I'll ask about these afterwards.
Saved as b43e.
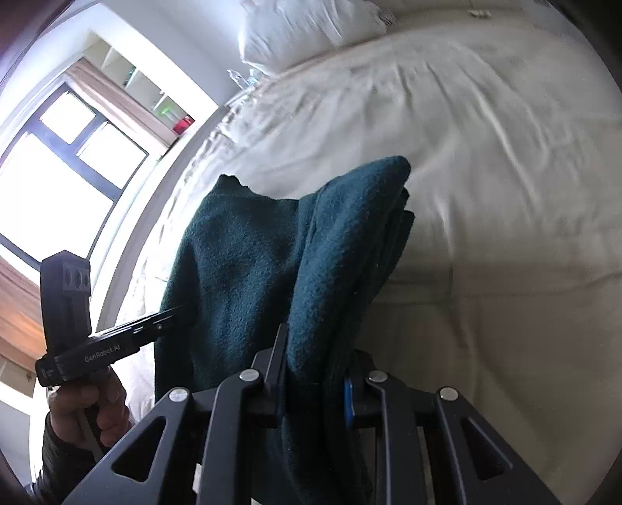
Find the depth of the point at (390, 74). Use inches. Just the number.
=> 15.3
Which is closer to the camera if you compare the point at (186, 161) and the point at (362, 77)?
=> point at (362, 77)
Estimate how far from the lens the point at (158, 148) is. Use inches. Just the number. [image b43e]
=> 73.3
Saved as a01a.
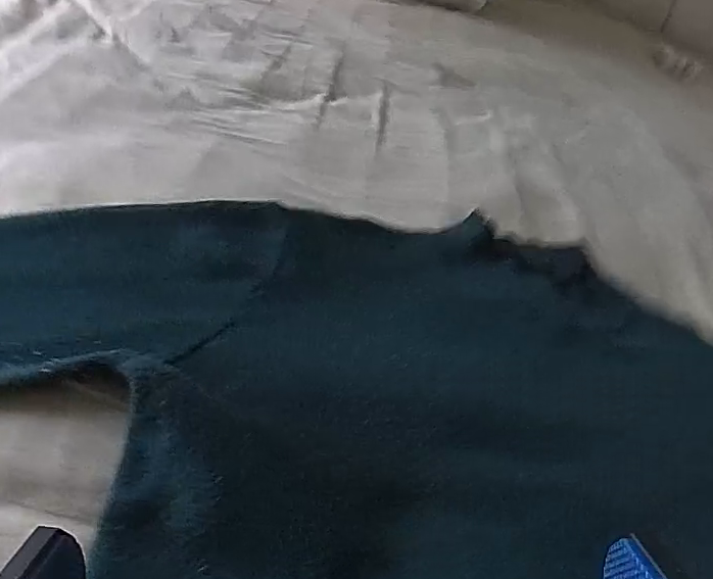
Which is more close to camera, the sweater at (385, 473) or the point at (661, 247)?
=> sweater at (385, 473)
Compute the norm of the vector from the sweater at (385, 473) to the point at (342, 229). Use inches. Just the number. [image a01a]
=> 7.6
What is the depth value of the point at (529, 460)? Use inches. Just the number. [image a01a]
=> 11.7
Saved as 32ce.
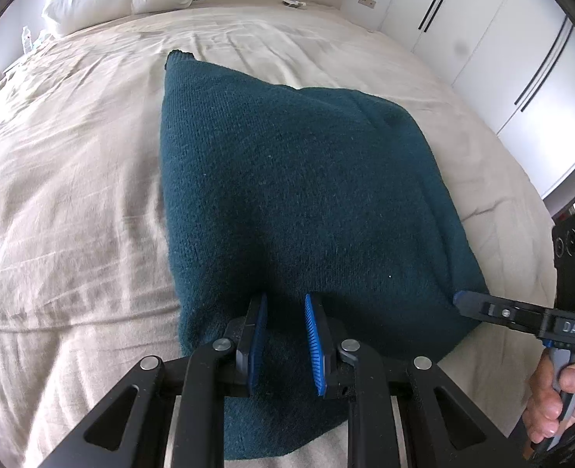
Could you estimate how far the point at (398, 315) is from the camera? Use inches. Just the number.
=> 5.8
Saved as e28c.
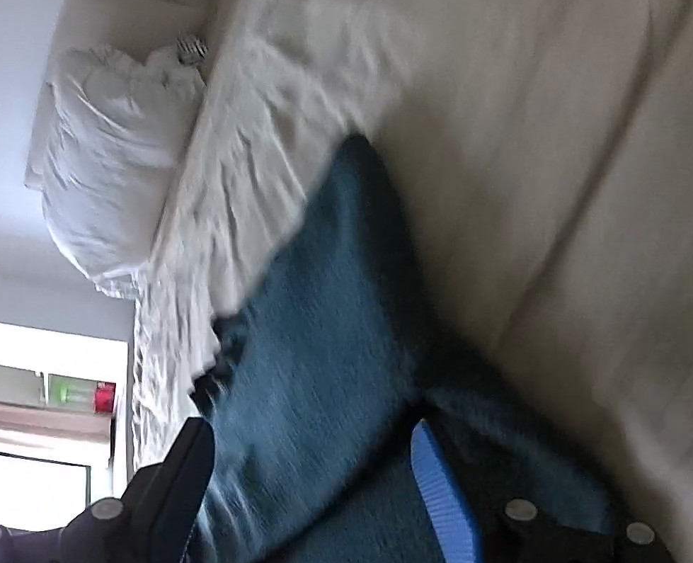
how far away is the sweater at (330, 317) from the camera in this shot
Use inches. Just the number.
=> 8.1
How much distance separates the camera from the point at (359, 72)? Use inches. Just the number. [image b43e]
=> 18.4
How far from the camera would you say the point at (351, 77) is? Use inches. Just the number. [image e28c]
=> 10.8
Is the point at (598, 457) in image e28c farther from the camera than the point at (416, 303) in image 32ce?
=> no
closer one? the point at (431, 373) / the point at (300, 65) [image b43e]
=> point at (431, 373)
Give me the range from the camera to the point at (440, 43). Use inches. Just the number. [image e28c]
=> 7.4
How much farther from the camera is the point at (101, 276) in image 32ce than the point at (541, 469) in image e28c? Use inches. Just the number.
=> 2.0
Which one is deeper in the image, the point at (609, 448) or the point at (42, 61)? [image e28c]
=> point at (42, 61)
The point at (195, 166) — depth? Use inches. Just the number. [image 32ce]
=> 5.0
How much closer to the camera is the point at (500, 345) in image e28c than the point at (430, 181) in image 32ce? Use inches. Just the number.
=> 2.9
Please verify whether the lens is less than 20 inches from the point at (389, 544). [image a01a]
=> yes
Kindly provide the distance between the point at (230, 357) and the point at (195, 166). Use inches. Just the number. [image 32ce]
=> 4.1
